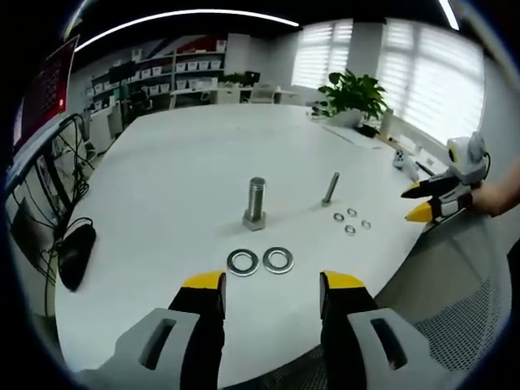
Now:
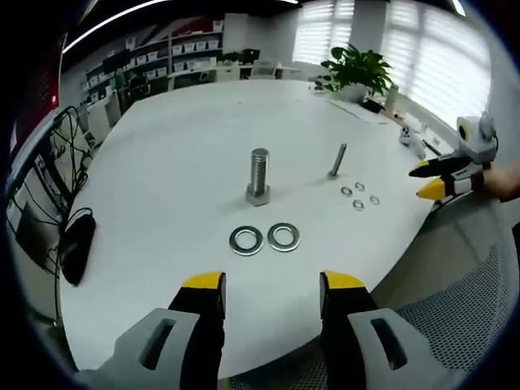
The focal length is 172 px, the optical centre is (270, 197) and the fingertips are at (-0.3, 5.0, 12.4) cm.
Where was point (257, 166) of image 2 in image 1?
[255, 194]
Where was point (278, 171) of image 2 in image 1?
[274, 197]
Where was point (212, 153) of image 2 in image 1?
[211, 178]
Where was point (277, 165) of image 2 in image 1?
[273, 191]
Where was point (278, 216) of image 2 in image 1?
[273, 241]
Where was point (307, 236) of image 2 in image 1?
[300, 259]
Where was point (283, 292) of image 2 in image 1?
[278, 309]
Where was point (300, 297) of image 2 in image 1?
[295, 313]
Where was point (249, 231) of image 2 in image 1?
[245, 253]
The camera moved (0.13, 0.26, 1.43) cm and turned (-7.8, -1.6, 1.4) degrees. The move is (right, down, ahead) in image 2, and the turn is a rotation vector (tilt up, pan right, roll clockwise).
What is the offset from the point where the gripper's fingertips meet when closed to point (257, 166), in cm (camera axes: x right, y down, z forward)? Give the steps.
In image 1: (255, 194)
Lens distortion: small
With the camera's turn undone = (255, 194) rotated by (7.8, 1.6, -1.4) degrees = (259, 171)
Parallax in y = 171 − 166 = 5 px, too small to triangulate
Depth ≈ 18.3 cm
Right of the camera = (x − centre x) × depth / focal length = (257 − 270) × 18.3 / 172 = -1.4 cm
Down from the camera = (y − centre y) × depth / focal length = (166 − 197) × 18.3 / 172 = -3.3 cm
Offset = (right, down, depth) − fingertips = (-1.4, -3.3, 18.3) − (-0.3, 5.0, 12.4) = (-1.1, -8.3, 5.9) cm
Would the fingertips close on that exact spot? no
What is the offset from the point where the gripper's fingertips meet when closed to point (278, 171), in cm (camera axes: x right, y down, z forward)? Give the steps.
In image 1: (274, 197)
Lens distortion: small
With the camera's turn undone = (274, 197) rotated by (7.8, 1.6, -1.4) degrees = (279, 173)
Parallax in y = 173 − 171 = 2 px, too small to triangulate
Depth ≈ 26.9 cm
Right of the camera = (x − centre x) × depth / focal length = (278 − 270) × 26.9 / 172 = 1.3 cm
Down from the camera = (y − centre y) × depth / focal length = (171 − 197) × 26.9 / 172 = -4.1 cm
Offset = (right, down, depth) − fingertips = (1.3, -4.1, 26.9) − (-0.3, 5.0, 12.4) = (1.6, -9.1, 14.5) cm
Would the fingertips close on that exact spot? no
